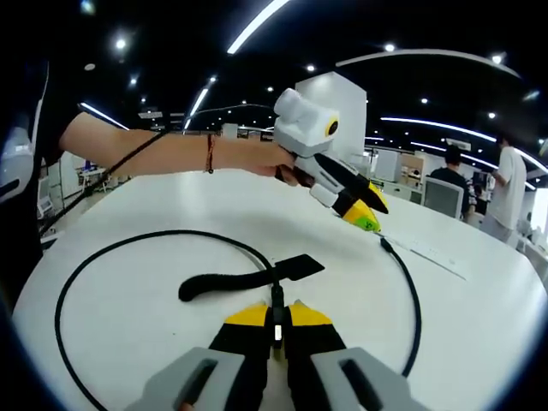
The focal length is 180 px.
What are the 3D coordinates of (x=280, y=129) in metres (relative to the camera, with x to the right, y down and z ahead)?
(0.005, -0.108, 0.203)

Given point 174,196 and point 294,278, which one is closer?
point 294,278

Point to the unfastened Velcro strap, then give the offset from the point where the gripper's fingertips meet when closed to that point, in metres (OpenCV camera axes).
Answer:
(244, 277), offset (-0.040, -0.002, 0.024)

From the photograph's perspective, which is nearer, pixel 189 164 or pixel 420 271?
pixel 420 271

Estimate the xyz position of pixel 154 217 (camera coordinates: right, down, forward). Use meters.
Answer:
(-0.221, 0.001, 0.273)

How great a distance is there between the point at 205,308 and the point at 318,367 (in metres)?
0.098

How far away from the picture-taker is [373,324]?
0.351ft

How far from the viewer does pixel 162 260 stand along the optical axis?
0.163 meters

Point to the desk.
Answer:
(479, 317)

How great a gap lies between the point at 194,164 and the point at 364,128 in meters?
3.470

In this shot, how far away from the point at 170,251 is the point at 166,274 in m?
0.047

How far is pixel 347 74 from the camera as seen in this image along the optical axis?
2.288 meters

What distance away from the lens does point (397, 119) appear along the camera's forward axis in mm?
3438

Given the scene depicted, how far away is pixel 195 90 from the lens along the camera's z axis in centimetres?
320.1

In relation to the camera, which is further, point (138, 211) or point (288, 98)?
point (138, 211)

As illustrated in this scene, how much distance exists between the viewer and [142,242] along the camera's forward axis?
0.189 metres

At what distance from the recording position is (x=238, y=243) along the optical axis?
0.690 ft

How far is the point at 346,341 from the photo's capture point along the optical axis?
9.5 cm

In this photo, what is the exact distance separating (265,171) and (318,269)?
170 mm
